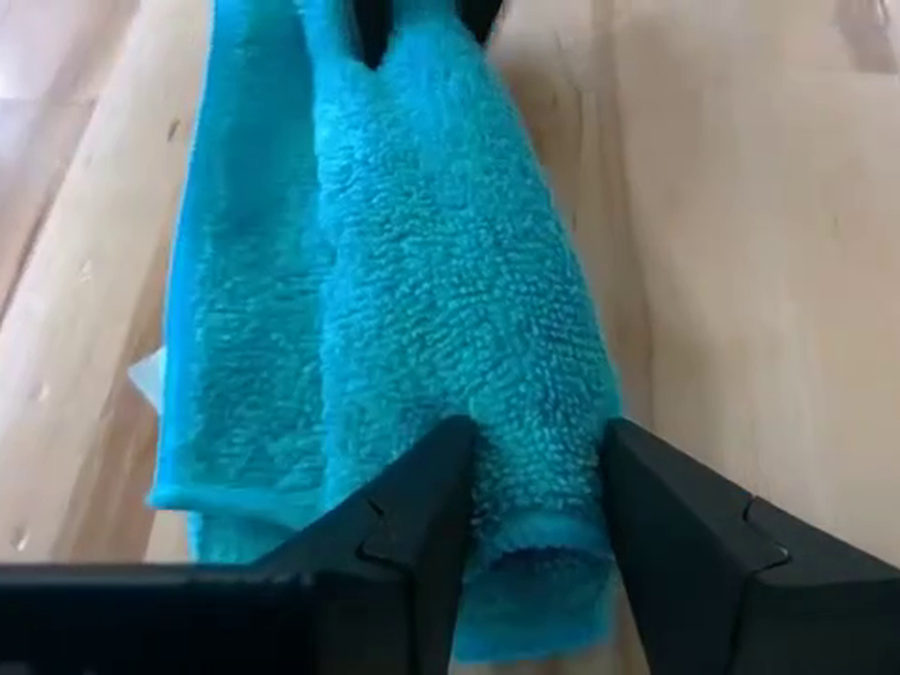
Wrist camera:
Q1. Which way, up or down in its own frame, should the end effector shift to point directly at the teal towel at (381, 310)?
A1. Up

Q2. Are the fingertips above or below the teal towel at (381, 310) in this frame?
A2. Below

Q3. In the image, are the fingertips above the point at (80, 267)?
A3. No

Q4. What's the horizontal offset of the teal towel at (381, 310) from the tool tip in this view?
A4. Left 3.0cm

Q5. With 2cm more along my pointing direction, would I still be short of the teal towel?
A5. No

